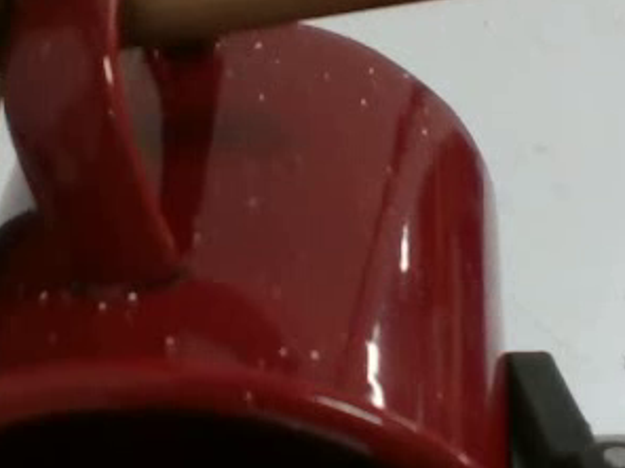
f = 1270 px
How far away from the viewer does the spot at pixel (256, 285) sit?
14.5 centimeters

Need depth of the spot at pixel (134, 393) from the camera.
13.1 centimeters

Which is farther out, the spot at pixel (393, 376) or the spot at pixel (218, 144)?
the spot at pixel (218, 144)

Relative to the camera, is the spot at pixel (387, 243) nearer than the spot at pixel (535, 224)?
yes

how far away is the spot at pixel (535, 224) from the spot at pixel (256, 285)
29.1 centimeters

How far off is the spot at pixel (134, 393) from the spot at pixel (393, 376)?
2.9 centimeters

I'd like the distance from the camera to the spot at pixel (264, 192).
16.1 centimeters

